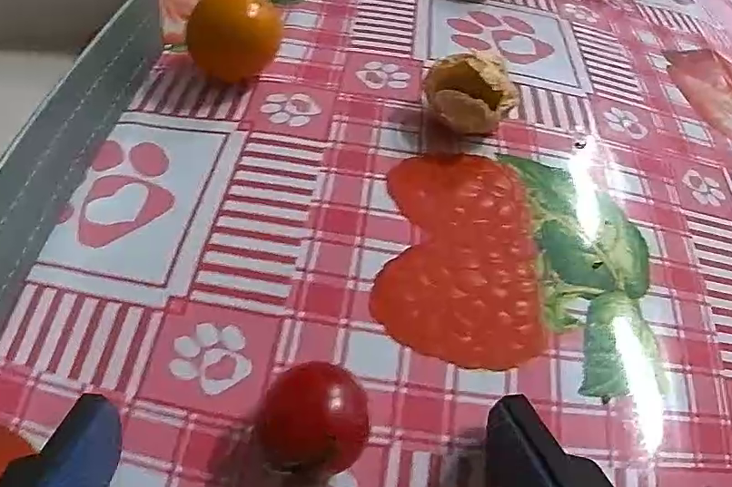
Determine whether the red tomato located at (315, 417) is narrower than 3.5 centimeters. Yep
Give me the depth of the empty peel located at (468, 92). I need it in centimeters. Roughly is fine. 17 centimeters
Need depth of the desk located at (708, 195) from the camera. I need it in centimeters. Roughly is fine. 17 centimeters
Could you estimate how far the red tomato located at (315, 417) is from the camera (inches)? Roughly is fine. 4 inches
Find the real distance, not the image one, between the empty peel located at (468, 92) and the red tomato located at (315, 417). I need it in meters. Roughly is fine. 0.12 meters
